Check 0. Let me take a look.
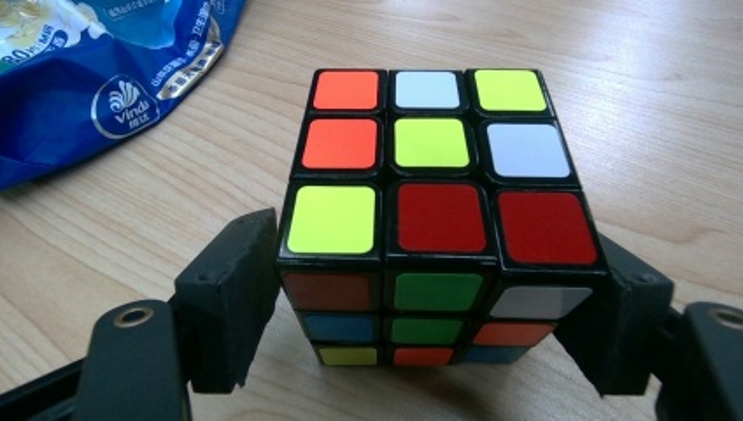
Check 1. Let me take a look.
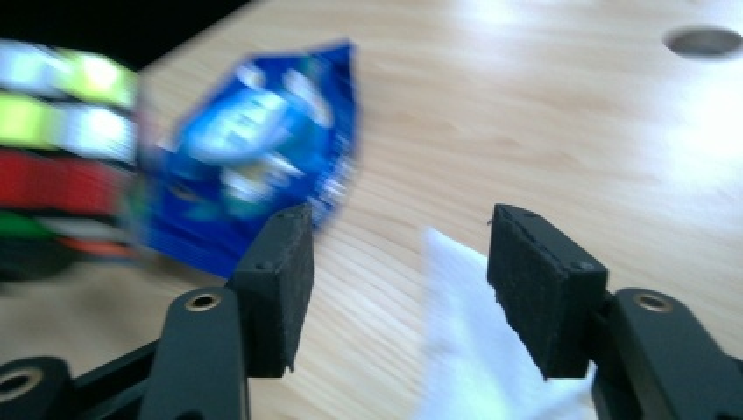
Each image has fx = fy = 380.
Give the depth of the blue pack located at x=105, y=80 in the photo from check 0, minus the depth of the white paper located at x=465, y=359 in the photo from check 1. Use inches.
-1.2 inches
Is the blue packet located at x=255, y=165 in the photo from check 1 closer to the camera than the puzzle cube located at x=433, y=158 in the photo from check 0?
No
